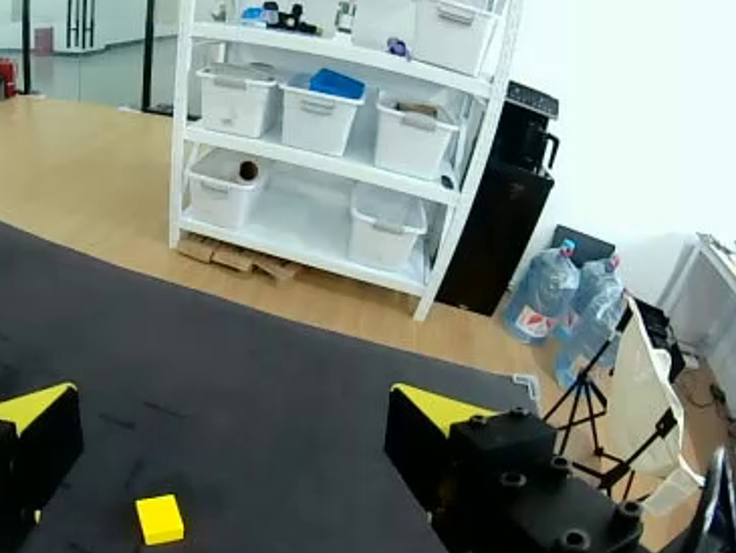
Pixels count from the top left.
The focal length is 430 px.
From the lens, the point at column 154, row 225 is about 1.9 metres away.
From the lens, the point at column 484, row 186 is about 1.7 metres away.
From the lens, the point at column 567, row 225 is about 2.1 metres away.
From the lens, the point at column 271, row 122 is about 1.5 metres away.
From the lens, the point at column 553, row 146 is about 1.7 metres away.
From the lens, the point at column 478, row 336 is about 1.9 metres away.
